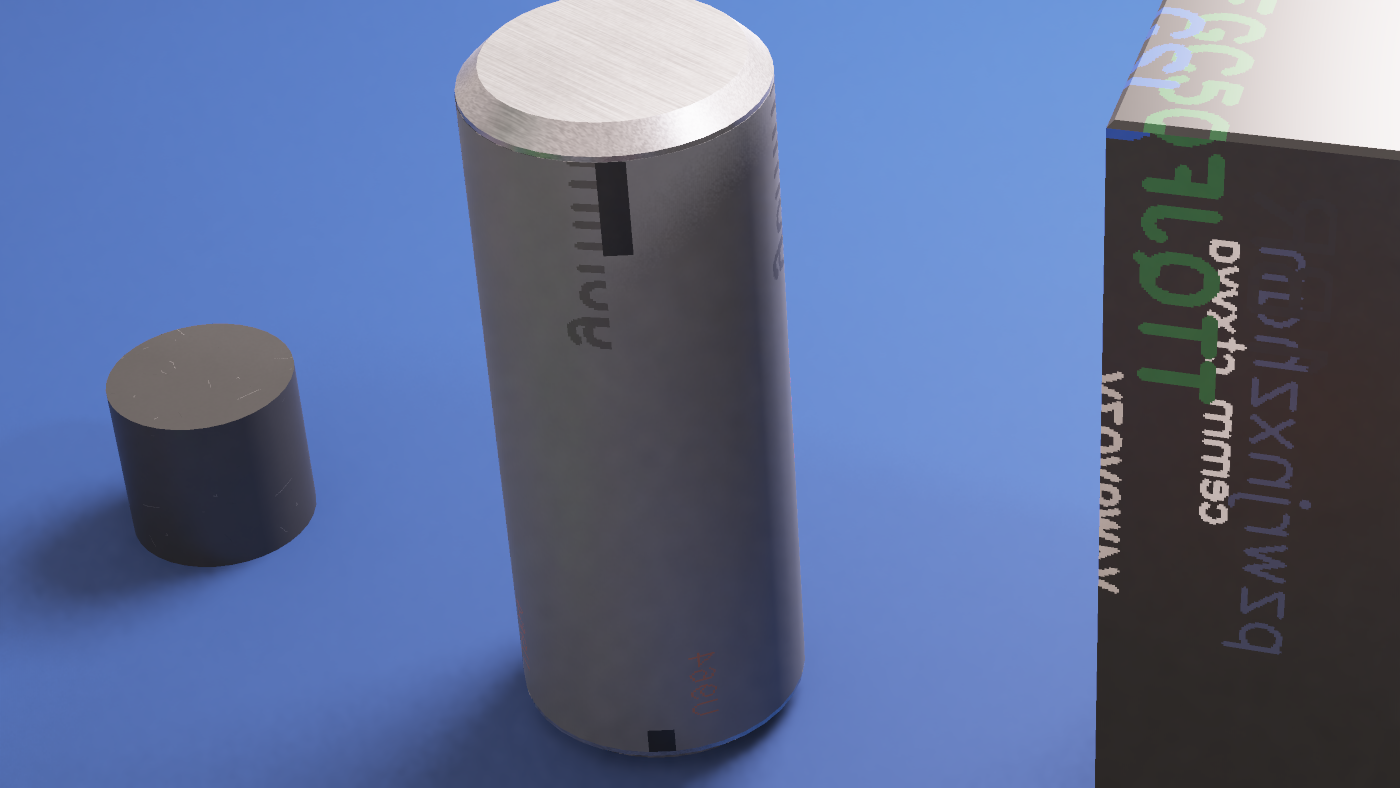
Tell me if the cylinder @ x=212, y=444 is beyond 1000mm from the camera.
no
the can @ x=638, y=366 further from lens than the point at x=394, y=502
no
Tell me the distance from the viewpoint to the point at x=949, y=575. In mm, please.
The camera is 601mm from the point at x=949, y=575.
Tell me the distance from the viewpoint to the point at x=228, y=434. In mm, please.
The point at x=228, y=434 sits about 601mm away.
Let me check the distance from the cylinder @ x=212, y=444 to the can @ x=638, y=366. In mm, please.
They're about 128mm apart.
